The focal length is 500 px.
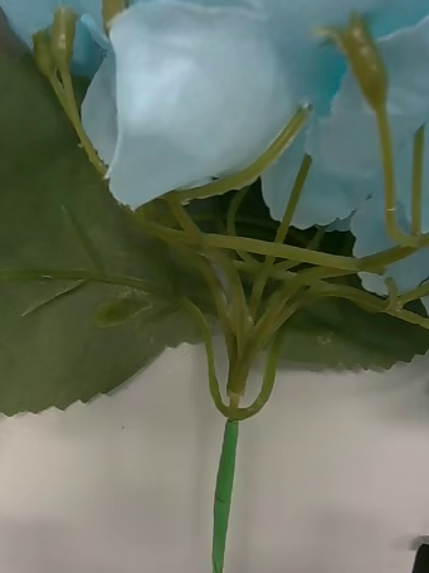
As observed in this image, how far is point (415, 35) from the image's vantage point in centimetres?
5.8

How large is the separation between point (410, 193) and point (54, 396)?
0.104m

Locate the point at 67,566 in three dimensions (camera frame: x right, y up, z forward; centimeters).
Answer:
(-4.6, -8.7, 14.5)

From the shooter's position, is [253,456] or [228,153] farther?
[253,456]

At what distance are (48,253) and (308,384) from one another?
0.273ft

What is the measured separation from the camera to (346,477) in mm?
155

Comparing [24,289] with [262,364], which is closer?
[24,289]

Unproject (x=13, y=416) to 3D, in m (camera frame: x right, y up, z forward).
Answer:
(-0.057, -0.037, 0.136)

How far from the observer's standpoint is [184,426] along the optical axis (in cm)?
14.4

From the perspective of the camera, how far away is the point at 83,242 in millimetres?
125

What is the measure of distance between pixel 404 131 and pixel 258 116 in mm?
21

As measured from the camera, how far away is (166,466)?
0.476 ft

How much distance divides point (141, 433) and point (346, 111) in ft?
0.352

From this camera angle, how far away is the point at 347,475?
0.155 metres

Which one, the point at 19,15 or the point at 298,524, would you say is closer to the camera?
the point at 19,15

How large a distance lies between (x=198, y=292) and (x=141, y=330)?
0.062 ft

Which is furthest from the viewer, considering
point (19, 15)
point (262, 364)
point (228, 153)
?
point (262, 364)

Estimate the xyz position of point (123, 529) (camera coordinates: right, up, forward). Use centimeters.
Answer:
(-2.8, -7.5, 14.6)

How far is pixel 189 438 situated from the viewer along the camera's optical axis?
145 mm

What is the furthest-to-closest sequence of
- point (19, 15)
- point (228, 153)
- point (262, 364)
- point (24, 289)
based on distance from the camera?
1. point (262, 364)
2. point (24, 289)
3. point (19, 15)
4. point (228, 153)

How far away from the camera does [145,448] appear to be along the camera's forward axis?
5.64 inches

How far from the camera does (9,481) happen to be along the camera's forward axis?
0.454 feet

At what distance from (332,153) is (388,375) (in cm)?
9.5
